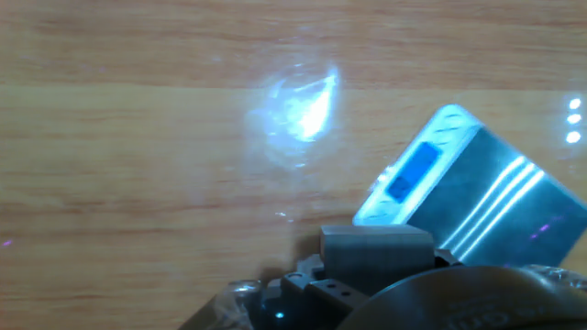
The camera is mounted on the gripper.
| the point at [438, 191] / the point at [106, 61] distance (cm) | 24.5 |
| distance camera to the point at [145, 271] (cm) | 28.8 |
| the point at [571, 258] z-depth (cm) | 28.6 |
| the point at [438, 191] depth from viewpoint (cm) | 27.7 |
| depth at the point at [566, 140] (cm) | 29.0 |
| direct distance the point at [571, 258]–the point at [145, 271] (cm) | 29.4 |
